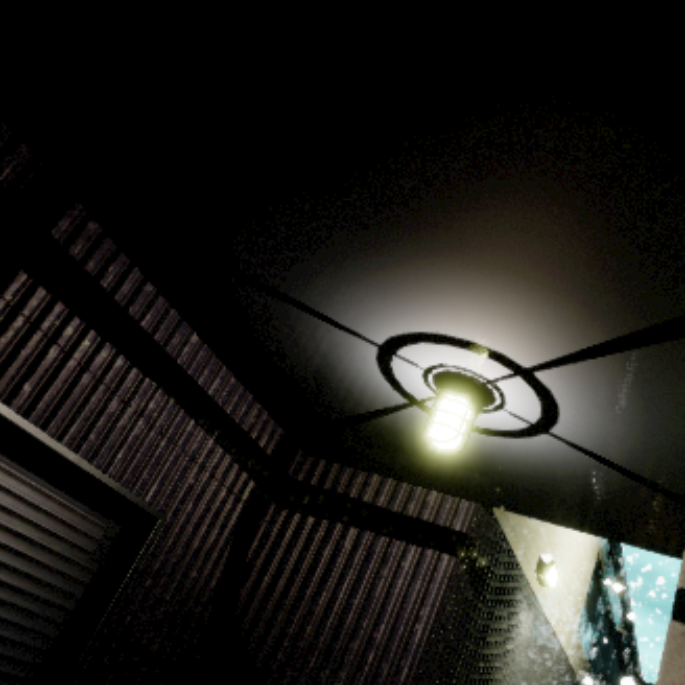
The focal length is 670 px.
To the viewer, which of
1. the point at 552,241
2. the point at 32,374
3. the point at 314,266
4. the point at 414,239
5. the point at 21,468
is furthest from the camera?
the point at 21,468

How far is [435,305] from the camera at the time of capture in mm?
3716

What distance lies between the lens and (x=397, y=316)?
3981 millimetres

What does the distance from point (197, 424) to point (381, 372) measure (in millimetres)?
1911

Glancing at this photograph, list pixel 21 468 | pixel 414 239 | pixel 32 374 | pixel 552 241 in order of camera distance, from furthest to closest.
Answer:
pixel 21 468, pixel 32 374, pixel 414 239, pixel 552 241

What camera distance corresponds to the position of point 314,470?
23.1 feet

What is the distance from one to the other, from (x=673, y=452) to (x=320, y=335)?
2.33 metres

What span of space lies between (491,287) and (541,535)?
595cm

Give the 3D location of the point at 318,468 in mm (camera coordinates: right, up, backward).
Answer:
(-247, -1338, -7040)

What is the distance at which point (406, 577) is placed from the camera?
5991 mm

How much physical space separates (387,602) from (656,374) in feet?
11.6

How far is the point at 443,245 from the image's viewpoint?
325 centimetres

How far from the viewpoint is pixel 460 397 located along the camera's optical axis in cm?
426

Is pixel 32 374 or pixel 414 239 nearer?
pixel 414 239

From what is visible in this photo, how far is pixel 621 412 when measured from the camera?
3.82 meters

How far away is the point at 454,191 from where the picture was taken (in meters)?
2.91

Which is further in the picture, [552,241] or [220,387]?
[220,387]

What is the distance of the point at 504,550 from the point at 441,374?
3.52m

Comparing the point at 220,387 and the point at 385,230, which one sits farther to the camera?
the point at 220,387

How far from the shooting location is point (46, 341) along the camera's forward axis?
14.6 feet

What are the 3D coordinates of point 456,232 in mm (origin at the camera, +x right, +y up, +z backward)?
(534, 511, -3131)

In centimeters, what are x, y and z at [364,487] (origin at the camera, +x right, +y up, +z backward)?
(23, -146, -670)

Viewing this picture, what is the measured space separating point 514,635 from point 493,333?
5.69 m
